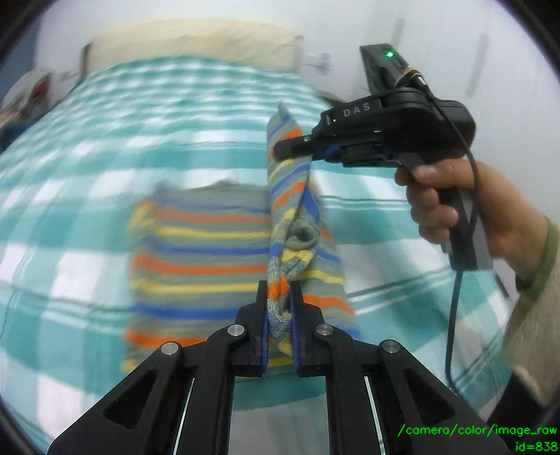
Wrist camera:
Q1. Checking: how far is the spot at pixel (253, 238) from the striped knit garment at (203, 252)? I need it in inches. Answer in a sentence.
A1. Taking depth into account, the spot at pixel (253, 238) and the striped knit garment at (203, 252) are 2.6 inches apart.

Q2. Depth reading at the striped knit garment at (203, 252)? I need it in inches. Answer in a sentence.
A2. The depth of the striped knit garment at (203, 252) is 9.3 inches.

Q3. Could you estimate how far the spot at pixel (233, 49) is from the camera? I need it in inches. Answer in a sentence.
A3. The spot at pixel (233, 49) is at a depth of 41.3 inches.

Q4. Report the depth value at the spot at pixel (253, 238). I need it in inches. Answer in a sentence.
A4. From the look of it, the spot at pixel (253, 238) is 10.6 inches from the camera.

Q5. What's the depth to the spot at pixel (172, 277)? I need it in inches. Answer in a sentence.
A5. From the lens, the spot at pixel (172, 277) is about 8.2 inches away.

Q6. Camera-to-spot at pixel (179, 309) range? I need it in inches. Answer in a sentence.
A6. The camera is separated from the spot at pixel (179, 309) by 7.3 inches.

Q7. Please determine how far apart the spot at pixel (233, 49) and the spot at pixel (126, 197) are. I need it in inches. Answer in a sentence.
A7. The 3D distance between the spot at pixel (233, 49) and the spot at pixel (126, 197) comes to 55.9 inches.

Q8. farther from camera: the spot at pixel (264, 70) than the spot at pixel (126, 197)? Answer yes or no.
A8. yes

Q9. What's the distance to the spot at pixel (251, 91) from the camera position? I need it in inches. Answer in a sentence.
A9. From the lens, the spot at pixel (251, 91) is about 36.7 inches away.

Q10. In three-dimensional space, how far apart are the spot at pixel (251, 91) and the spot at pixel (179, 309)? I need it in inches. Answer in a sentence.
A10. The Euclidean distance from the spot at pixel (251, 91) to the spot at pixel (179, 309) measures 42.8 inches.

